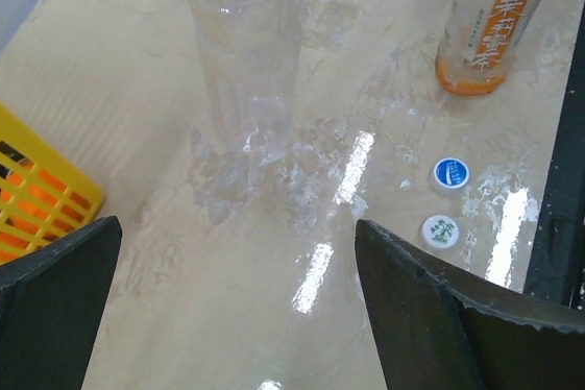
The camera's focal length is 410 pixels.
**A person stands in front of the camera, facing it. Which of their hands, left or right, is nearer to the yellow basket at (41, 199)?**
Right.

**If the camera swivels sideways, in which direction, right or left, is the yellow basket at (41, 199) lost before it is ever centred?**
Right.

